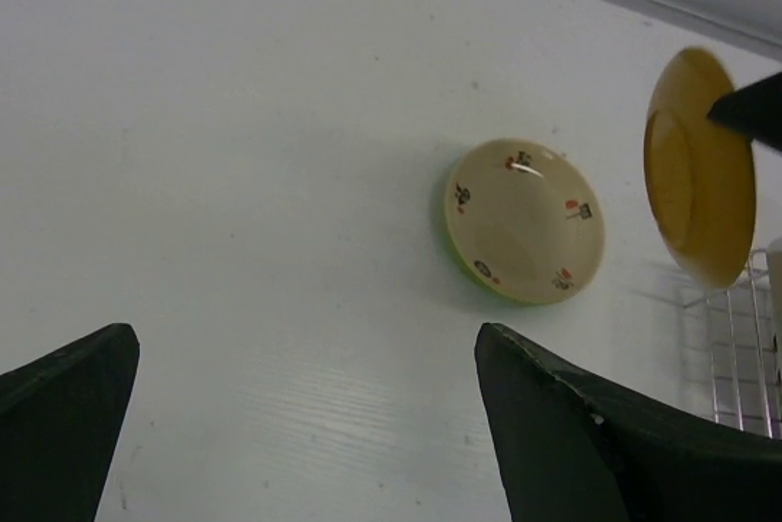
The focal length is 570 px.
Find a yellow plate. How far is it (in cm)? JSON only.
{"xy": [700, 179], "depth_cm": 30.6}
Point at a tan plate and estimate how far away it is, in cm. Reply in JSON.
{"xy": [524, 219], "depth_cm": 49.7}
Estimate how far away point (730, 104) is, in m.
0.28
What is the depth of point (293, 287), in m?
0.44
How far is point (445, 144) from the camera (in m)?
0.51
